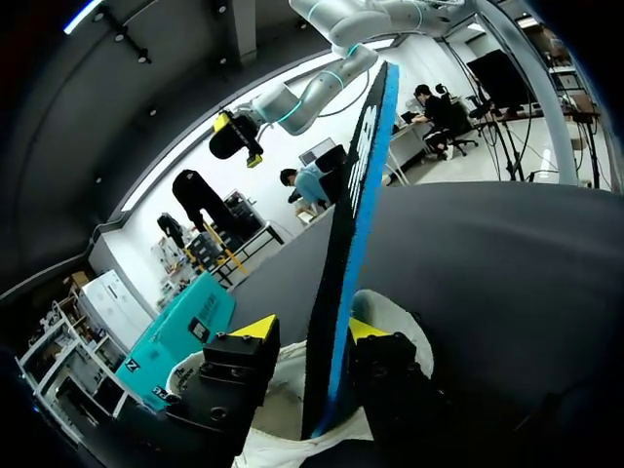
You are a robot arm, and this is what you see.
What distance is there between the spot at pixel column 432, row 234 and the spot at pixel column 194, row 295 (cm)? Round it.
57 cm.
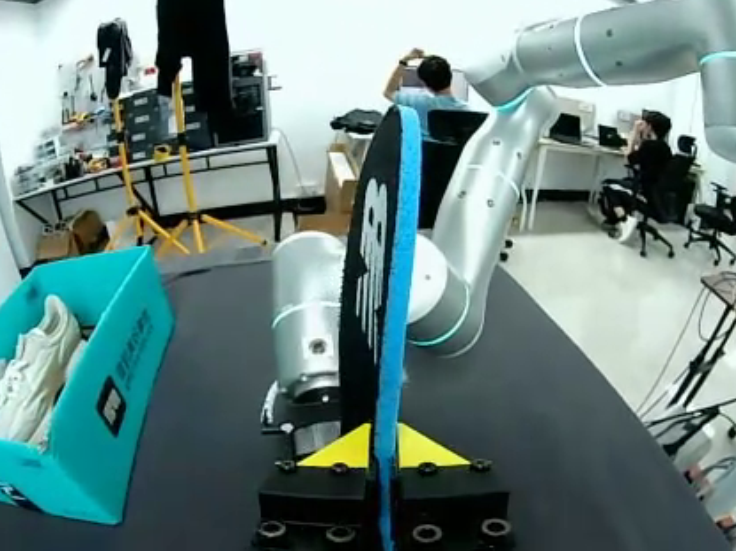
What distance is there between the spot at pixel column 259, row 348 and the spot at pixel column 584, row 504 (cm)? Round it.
51 cm.
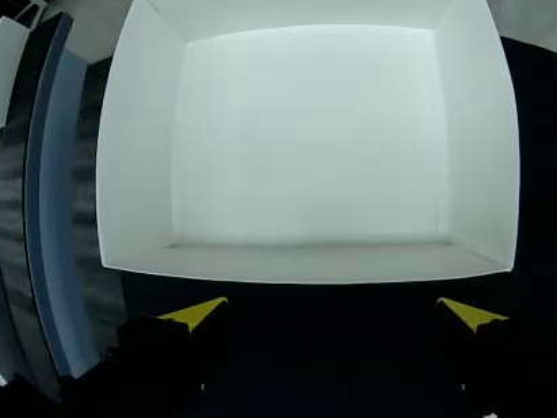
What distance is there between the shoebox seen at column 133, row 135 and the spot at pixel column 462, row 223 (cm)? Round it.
39 cm.
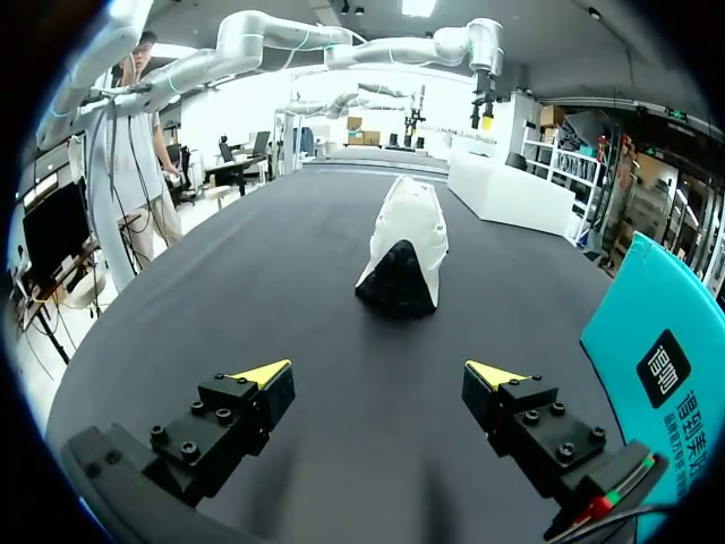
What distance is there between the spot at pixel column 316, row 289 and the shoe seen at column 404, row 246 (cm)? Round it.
12 cm.
